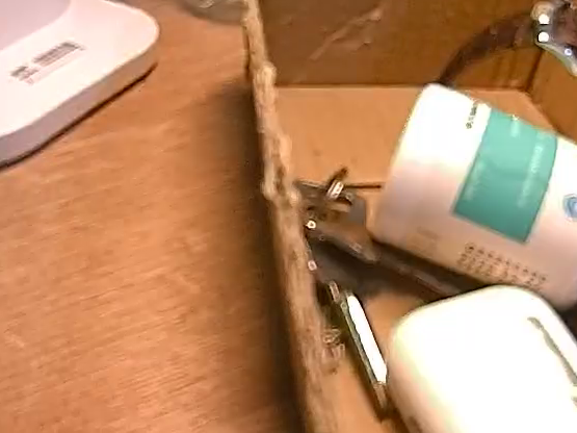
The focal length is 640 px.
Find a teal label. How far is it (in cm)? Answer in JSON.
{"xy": [504, 189], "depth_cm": 13.9}
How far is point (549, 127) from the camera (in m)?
0.223
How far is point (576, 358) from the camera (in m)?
0.135
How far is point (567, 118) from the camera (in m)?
0.216
